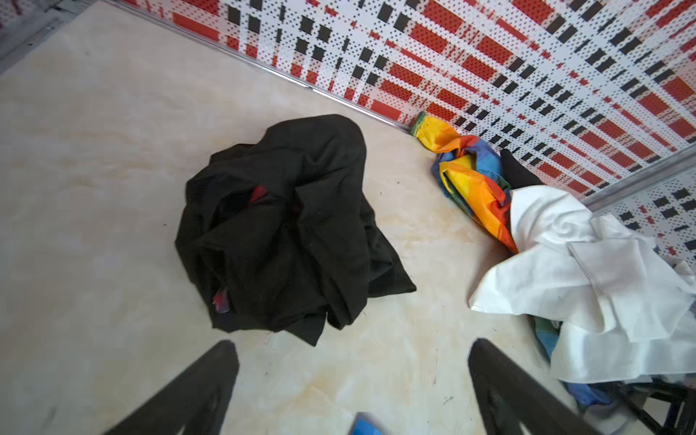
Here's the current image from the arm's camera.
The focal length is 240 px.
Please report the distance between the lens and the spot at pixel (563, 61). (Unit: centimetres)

44.0 cm.

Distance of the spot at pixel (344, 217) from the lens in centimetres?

23.8 cm.

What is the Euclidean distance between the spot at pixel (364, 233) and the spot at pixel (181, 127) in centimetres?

25.5 cm.

